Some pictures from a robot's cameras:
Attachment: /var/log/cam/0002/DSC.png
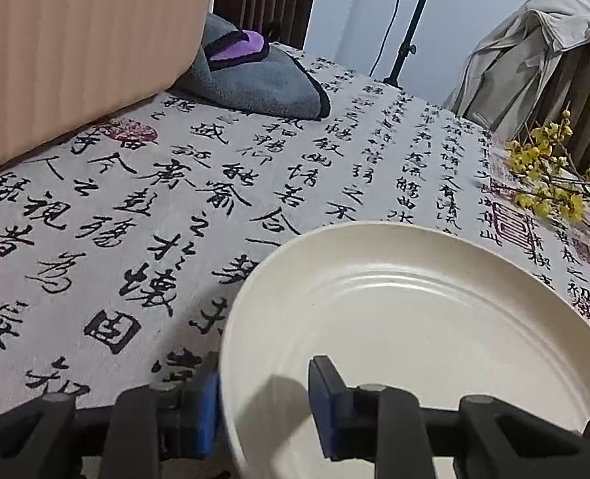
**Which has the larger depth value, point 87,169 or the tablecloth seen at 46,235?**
point 87,169

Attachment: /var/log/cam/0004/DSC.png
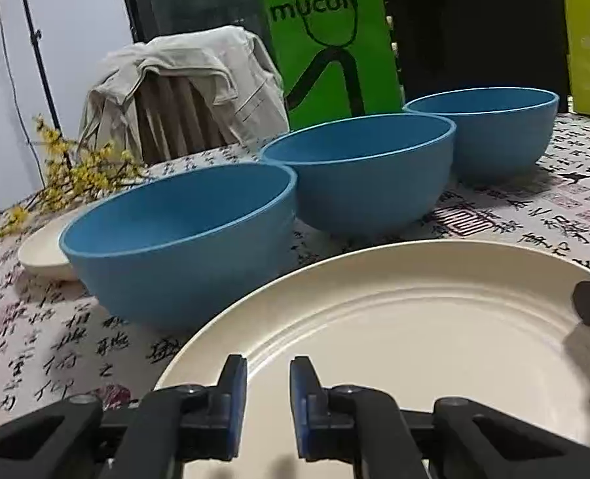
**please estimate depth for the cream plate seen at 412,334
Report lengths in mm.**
220

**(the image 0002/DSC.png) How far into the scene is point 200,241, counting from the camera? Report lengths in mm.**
234

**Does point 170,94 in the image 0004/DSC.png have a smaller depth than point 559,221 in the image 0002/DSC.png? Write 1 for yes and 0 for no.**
0

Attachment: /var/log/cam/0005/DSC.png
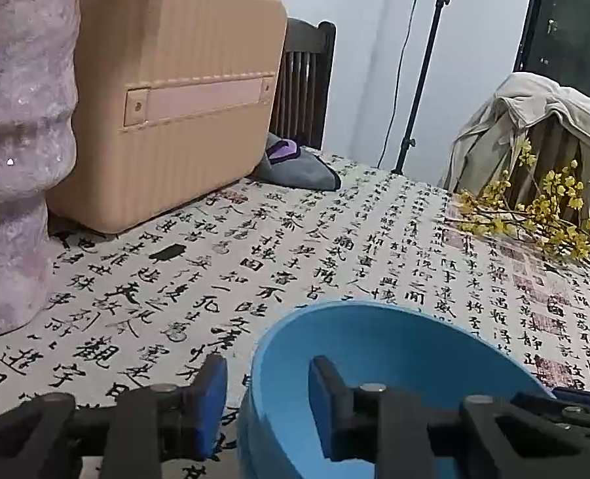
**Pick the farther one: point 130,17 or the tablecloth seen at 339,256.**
tablecloth seen at 339,256

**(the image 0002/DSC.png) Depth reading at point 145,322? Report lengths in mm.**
184

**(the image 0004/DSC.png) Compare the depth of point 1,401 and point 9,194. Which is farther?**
point 9,194

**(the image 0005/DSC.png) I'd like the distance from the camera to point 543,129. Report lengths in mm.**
1281

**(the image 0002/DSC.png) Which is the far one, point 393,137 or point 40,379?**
point 393,137

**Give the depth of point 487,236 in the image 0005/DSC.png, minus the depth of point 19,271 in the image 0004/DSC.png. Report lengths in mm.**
198

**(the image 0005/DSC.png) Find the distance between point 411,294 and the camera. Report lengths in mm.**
456

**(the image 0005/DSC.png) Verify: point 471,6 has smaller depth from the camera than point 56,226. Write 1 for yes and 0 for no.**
0

